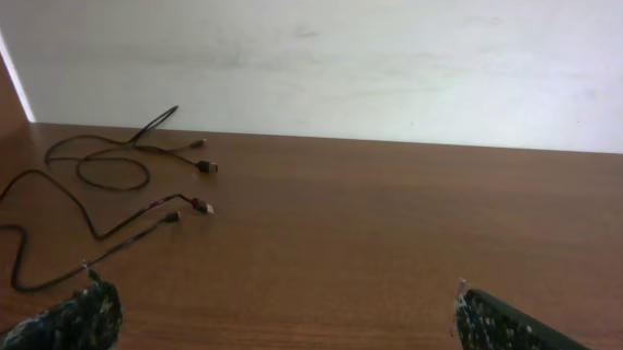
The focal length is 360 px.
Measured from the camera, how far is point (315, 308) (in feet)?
0.998

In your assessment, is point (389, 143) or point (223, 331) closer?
point (223, 331)

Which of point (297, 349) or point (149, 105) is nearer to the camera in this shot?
point (297, 349)

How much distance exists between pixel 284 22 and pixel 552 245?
458 mm

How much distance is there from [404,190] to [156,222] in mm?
315

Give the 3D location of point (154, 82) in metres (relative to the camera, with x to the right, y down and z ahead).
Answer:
(-0.268, -0.158, 0.596)

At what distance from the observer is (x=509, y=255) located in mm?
374

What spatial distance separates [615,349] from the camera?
28.4 cm

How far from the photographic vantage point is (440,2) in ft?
1.694

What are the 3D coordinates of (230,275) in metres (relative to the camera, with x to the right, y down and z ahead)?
(-0.077, 0.095, 0.333)

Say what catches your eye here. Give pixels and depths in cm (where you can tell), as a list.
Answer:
- white wall (330,47): 55.5 cm
- wavy strand (88,219)
- looped strand (112,167)

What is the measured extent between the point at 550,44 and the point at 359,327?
51.0cm

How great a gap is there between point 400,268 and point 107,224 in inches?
12.66

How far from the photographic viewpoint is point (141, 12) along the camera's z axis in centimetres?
54.2

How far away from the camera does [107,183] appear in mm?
468

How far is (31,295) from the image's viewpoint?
0.299 metres

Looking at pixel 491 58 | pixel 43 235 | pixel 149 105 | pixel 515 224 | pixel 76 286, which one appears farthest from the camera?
pixel 149 105

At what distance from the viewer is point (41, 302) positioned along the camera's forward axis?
294mm
